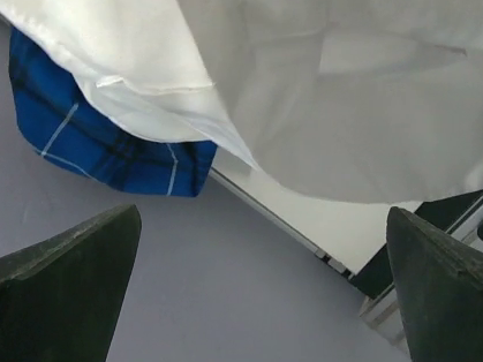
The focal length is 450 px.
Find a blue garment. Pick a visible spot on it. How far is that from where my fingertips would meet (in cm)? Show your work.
Where the fingertips would meet: at (283, 215), depth ≈ 14.9 cm
Blue garment: at (67, 132), depth ≈ 40.5 cm
Forward = object depth - fingertip depth = 40.5 - 14.9 = 25.6 cm
Right of the fingertips ≈ -19.3 cm
Down from the fingertips ≈ -4.3 cm
Distance = √(forward² + right² + down²) = √(25.6² + (-19.3)² + (-4.3)²) = 32.3 cm
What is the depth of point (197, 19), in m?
0.15
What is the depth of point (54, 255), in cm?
9.7
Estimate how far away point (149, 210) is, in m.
0.53
